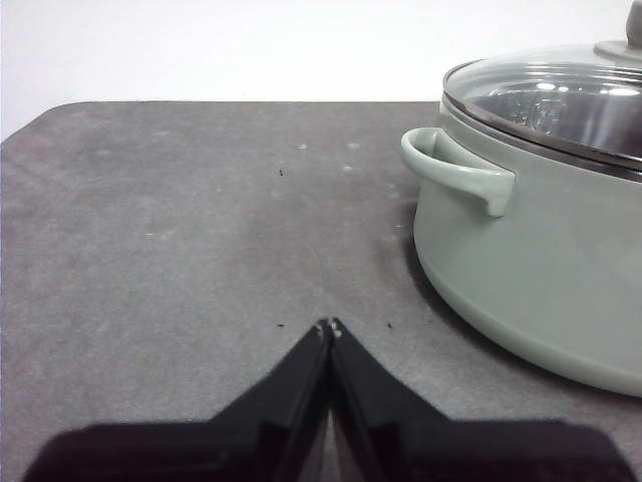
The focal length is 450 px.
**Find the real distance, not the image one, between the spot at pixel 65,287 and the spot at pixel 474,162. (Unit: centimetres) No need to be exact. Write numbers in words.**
Twenty-nine centimetres

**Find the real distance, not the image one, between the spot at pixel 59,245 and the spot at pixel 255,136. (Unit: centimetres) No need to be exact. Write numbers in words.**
Thirty centimetres

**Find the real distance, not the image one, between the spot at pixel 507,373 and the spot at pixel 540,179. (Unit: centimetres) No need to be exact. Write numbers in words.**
Twelve centimetres

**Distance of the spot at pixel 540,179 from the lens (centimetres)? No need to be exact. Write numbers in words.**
Twenty-one centimetres

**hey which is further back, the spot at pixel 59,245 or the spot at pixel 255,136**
The spot at pixel 255,136

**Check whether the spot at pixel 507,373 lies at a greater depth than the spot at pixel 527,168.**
Yes

